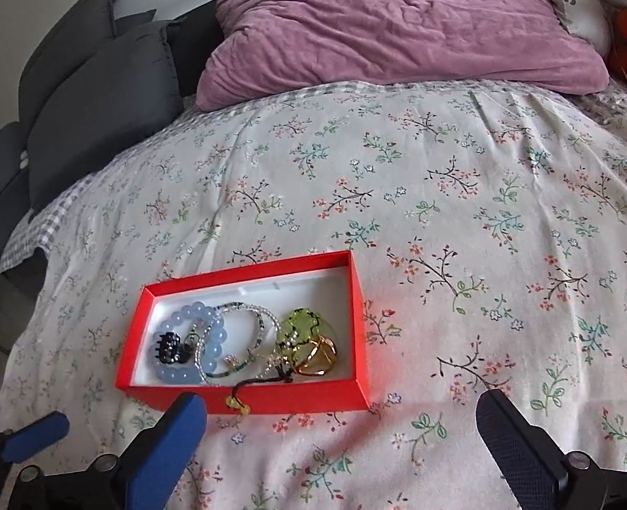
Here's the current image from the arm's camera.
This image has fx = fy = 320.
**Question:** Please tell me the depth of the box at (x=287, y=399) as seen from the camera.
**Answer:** 17.8 centimeters

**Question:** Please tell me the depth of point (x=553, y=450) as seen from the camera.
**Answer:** 5.4 centimeters

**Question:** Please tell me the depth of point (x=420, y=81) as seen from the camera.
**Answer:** 47.7 centimeters

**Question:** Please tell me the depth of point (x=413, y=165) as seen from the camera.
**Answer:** 32.0 centimeters

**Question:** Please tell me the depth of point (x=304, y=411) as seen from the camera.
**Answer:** 19.6 centimeters

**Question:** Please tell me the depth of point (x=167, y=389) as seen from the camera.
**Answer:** 18.3 centimeters

